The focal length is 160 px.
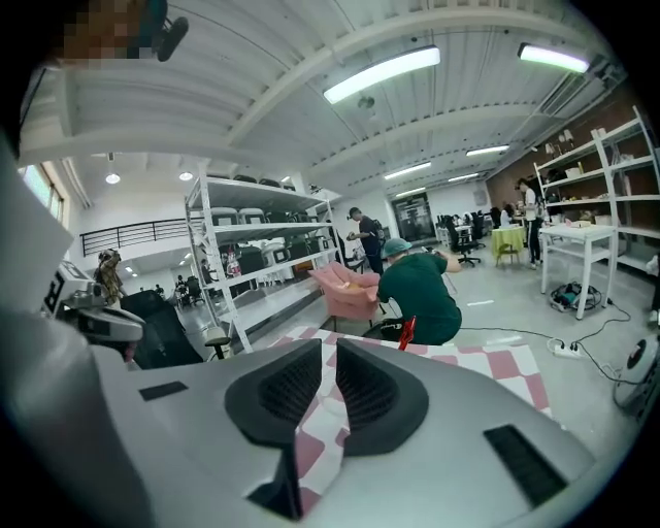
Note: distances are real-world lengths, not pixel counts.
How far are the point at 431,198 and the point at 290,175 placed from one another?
4.955 meters

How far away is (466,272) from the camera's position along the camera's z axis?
2.487 metres

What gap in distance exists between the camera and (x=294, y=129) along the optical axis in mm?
1919

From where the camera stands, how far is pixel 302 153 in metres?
2.638

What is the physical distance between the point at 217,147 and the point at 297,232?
66.32 inches

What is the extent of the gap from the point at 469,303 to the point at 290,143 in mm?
3680

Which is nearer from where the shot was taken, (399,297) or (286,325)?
(399,297)

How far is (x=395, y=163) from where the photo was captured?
383.8 cm

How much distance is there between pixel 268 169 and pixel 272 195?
4.091 ft

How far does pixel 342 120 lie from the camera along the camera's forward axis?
190.4 cm

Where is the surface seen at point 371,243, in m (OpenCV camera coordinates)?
(0.789, -0.351, 2.805)

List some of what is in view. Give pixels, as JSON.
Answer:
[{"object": "red star", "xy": [407, 331]}]

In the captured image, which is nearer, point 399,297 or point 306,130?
point 399,297

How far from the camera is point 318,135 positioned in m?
2.210

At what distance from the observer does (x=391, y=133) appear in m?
2.304

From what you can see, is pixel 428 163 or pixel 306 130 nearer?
pixel 306 130

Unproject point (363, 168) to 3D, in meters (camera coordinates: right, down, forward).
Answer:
(0.959, -2.632, 3.899)

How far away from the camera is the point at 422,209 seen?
4945 millimetres
